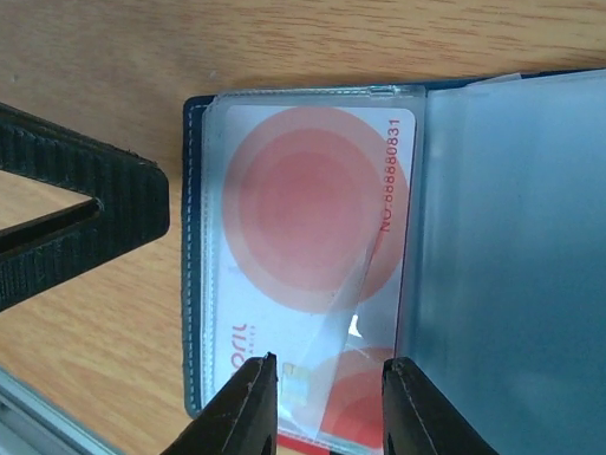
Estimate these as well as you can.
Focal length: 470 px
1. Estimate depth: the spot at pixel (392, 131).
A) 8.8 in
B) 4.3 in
B) 4.3 in
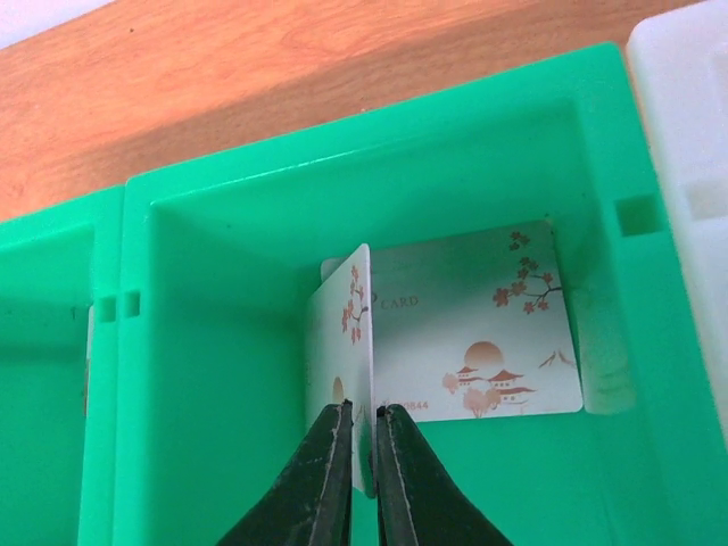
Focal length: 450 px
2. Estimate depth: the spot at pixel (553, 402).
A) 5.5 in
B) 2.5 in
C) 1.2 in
A) 5.5 in
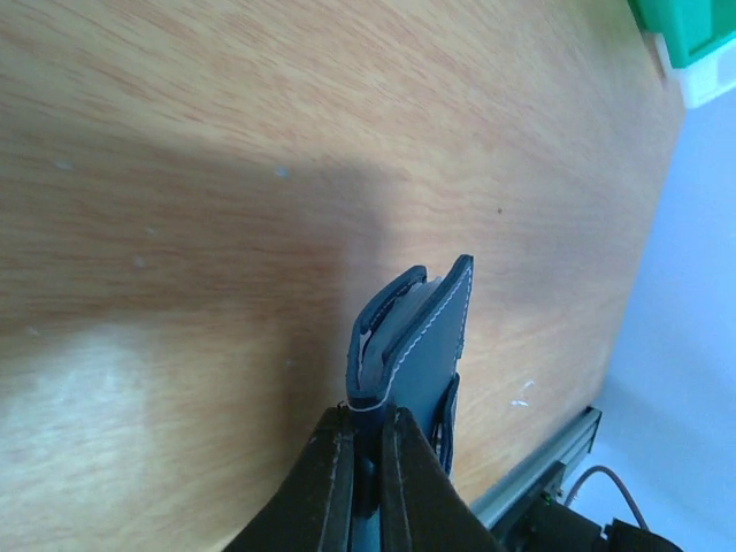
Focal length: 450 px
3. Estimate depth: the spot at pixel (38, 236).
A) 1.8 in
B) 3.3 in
B) 3.3 in
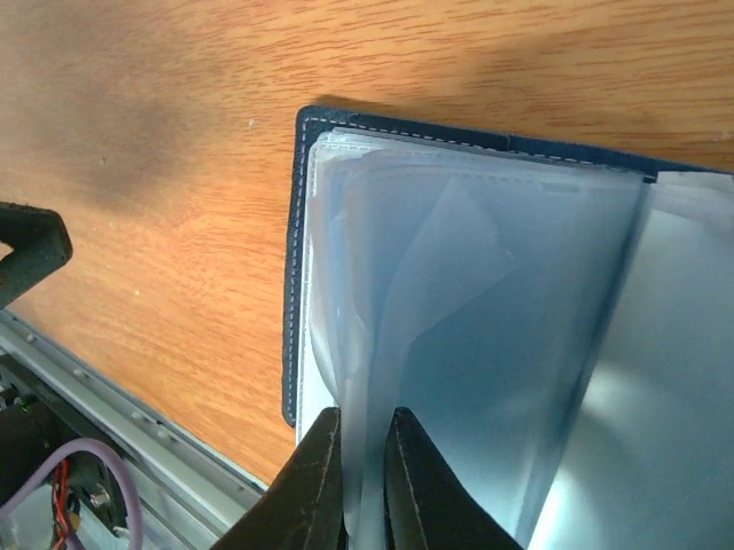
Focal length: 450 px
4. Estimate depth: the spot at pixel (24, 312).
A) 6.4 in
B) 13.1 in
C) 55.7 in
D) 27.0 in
B) 13.1 in
